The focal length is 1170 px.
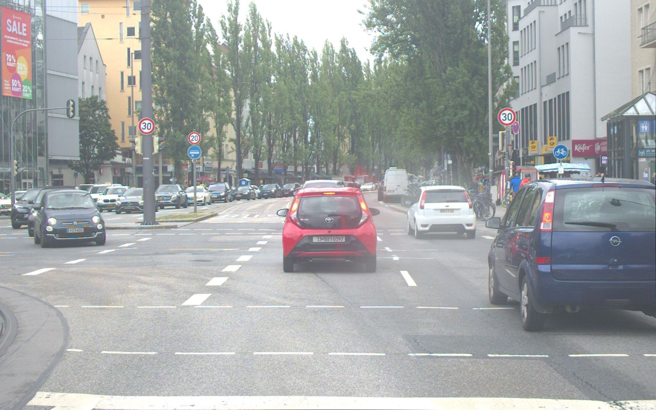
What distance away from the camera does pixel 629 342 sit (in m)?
11.4

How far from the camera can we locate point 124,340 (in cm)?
1152

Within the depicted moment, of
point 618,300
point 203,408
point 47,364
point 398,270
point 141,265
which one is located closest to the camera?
point 203,408

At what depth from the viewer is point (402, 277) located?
19.1 m

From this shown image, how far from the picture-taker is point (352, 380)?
30.4 ft

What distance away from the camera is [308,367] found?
9.84m

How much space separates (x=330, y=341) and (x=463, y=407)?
3.53 metres

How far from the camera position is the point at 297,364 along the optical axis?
33.2 feet

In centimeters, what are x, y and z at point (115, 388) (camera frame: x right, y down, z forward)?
(-158, 140, 879)

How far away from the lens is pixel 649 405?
8441 mm

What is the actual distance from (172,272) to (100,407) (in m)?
12.4

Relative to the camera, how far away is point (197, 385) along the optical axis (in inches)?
351

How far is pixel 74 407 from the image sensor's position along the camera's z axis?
798 centimetres

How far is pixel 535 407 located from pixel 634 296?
11.8 feet

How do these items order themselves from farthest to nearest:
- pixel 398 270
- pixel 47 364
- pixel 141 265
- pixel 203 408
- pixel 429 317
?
1. pixel 141 265
2. pixel 398 270
3. pixel 429 317
4. pixel 47 364
5. pixel 203 408

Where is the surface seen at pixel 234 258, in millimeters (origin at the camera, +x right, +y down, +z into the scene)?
(-1899, 1185, 24250)

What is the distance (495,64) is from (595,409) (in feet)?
240

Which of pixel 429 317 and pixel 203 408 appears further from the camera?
pixel 429 317

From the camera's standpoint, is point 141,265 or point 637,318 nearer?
point 637,318

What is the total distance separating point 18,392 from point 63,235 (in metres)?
21.8

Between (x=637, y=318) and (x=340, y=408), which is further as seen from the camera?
(x=637, y=318)

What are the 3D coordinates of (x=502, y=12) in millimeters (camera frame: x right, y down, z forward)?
(11993, -12728, 79553)

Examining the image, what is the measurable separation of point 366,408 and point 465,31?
72578 millimetres
